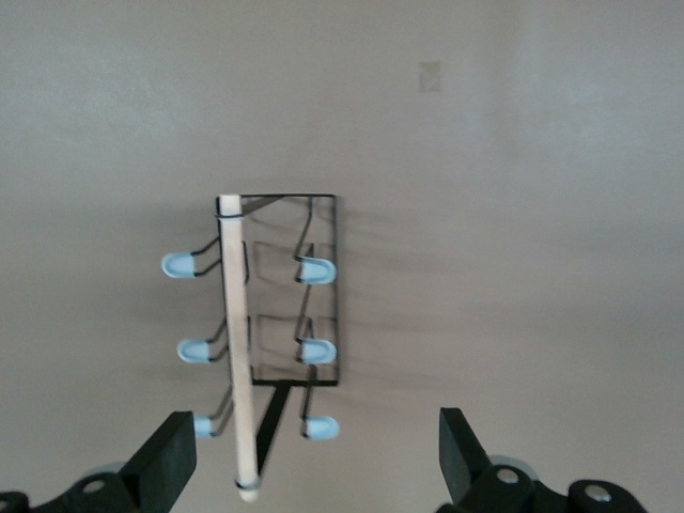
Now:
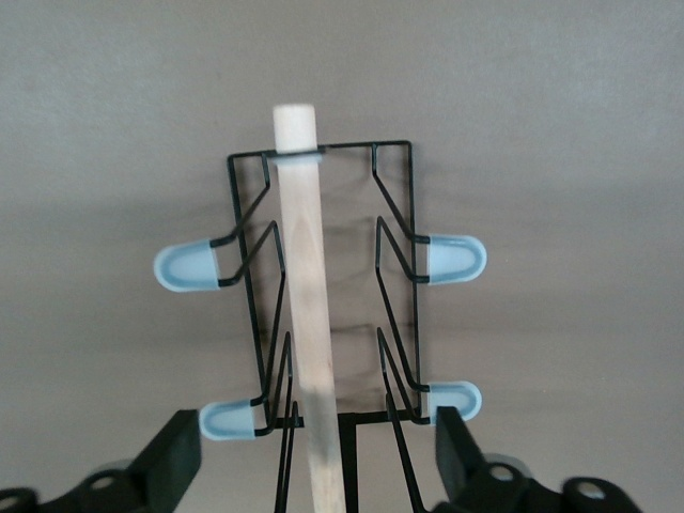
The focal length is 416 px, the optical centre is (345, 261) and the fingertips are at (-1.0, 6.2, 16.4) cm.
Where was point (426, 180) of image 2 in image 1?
[347, 221]
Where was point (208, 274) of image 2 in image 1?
[189, 269]
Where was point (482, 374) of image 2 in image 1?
[384, 358]
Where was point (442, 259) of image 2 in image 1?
[310, 269]
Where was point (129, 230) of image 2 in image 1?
[147, 234]
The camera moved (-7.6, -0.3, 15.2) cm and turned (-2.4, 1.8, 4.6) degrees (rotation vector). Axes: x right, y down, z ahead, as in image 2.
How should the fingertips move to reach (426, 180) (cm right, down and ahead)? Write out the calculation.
In image 1: (347, 221)
Lens distortion: small
Corrected for the turn = (347, 221) rotated by (2.4, -1.8, -4.6) degrees = (330, 204)
Disparity in x = 330 - 426 = -96 px
Pixels from centre = 330 - 345 = -15 px
Depth = (focal length * move right - pixels from centre * move ahead) / disparity = (416 * (-7.6) - (-15) * 15.2) / (-96) = (-3161.6 - (-228)) / (-96) = -2933.6 / (-96) = 30.6 cm
Right of the camera = (x - centre x) * depth / focal length = (426 - 345) * 30.6 / 416 = 6.0 cm
Down from the camera = (y - centre y) * depth / focal length = (180 - 261) * 30.6 / 416 = -6.0 cm
From the fingertips = (right, down, depth) - fingertips = (6.0, -6.0, 30.6) - (-1.0, 6.2, 16.4) = (7.0, -12.2, 14.2) cm
Between the fingers? no
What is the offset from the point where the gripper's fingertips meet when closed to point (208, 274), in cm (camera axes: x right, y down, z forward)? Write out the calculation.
In image 1: (189, 269)
Lens distortion: small
Corrected for the turn = (189, 269) rotated by (2.4, -1.8, -4.6) degrees = (174, 265)
Disparity in x = 174 - 208 = -34 px
Pixels from centre = 174 - 345 = -171 px
Depth = (focal length * move right - pixels from centre * move ahead) / disparity = (416 * (-7.6) - (-171) * 15.2) / (-34) = (-3161.6 - (-2599.2)) / (-34) = -562.4 / (-34) = 16.5 cm
Right of the camera = (x - centre x) * depth / focal length = (208 - 345) * 16.5 / 416 = -5.4 cm
Down from the camera = (y - centre y) * depth / focal length = (274 - 261) * 16.5 / 416 = 0.5 cm
From the fingertips = (right, down, depth) - fingertips = (-5.4, 0.5, 16.5) - (-1.0, 6.2, 16.4) = (-4.4, -5.7, 0.1) cm
Between the fingers? no
